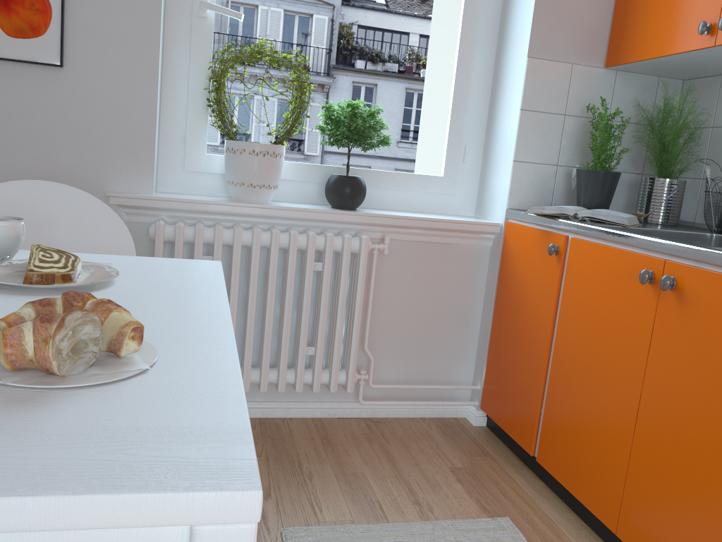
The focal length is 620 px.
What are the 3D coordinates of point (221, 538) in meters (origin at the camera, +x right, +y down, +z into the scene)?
(-0.08, 0.17, 0.40)

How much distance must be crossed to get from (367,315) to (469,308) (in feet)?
1.47

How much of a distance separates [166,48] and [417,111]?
969 millimetres

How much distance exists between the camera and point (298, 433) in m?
2.25

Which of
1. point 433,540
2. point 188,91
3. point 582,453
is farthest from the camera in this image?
point 188,91

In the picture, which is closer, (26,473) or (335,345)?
(26,473)

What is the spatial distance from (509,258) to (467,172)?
0.46 metres

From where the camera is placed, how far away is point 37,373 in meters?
0.54

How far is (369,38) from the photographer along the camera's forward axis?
2.38 metres

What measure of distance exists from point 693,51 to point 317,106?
4.15 ft

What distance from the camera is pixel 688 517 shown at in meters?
1.43

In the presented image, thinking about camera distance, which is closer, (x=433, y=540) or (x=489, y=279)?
(x=433, y=540)

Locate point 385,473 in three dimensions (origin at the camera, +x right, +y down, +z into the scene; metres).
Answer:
(0.14, 0.68, 2.03)

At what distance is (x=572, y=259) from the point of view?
192cm

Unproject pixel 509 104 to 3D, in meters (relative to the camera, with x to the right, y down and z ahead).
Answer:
(0.64, -0.60, 2.38)

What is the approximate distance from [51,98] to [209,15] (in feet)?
2.03

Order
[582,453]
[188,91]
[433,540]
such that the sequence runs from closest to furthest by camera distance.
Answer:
[433,540] → [582,453] → [188,91]

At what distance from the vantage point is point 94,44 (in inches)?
79.7

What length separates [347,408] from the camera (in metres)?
2.43

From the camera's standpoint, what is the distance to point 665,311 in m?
1.53

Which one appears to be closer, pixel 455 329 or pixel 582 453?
pixel 582 453

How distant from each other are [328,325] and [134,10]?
127 centimetres

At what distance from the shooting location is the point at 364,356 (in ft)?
7.96
